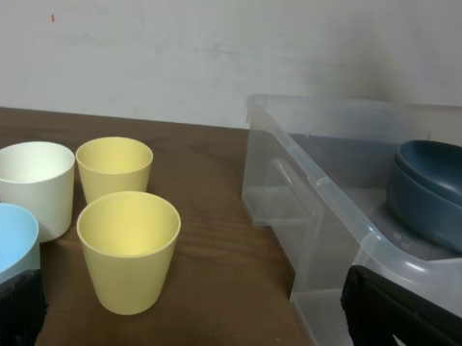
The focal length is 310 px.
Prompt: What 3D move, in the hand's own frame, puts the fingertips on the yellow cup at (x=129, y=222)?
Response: left 51 millimeters, then down 86 millimeters, then forward 155 millimeters

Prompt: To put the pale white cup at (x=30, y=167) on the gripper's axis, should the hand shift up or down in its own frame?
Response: down

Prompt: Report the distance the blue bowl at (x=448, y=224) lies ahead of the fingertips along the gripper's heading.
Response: 210 millimeters

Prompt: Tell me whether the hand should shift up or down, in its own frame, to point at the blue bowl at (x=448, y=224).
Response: down

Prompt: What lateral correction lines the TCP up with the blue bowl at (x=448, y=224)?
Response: right 285 millimeters

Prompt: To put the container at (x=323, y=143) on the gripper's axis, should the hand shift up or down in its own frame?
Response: down

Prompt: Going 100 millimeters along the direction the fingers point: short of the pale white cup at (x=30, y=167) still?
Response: yes

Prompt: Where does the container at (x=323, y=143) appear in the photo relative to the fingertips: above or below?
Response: above

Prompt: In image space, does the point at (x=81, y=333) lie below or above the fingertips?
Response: below

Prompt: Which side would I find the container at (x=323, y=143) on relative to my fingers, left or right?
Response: right

